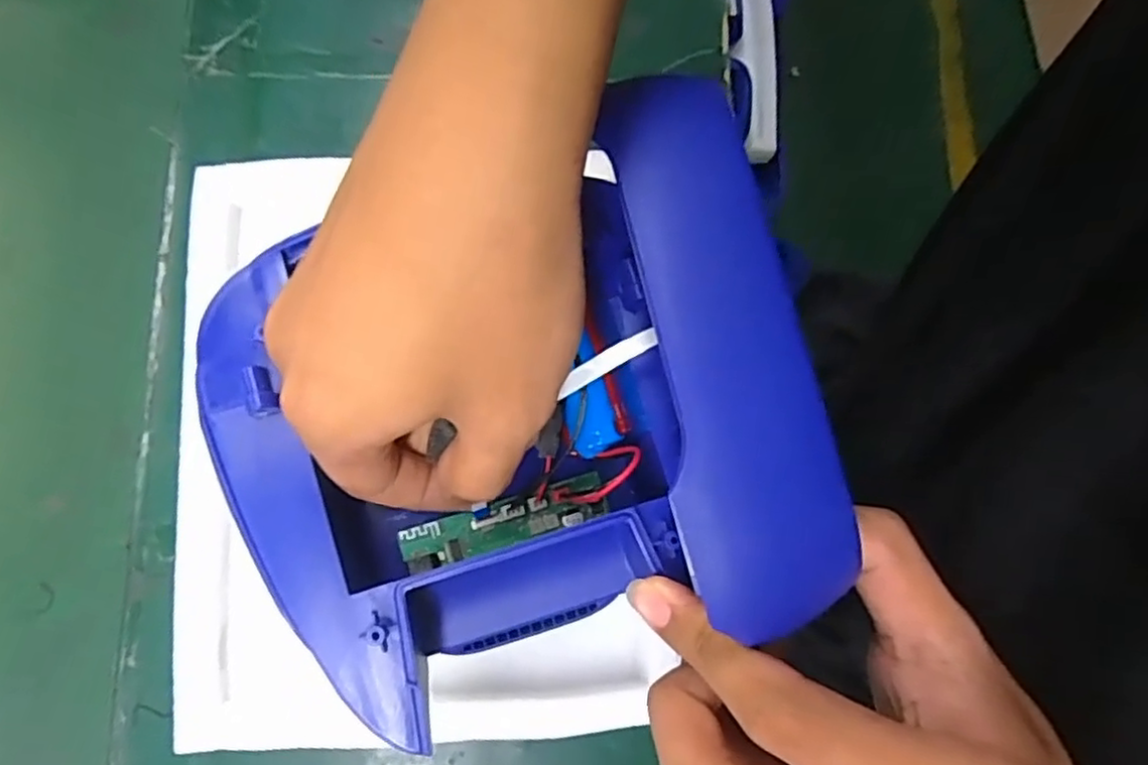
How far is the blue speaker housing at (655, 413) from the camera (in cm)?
21.7
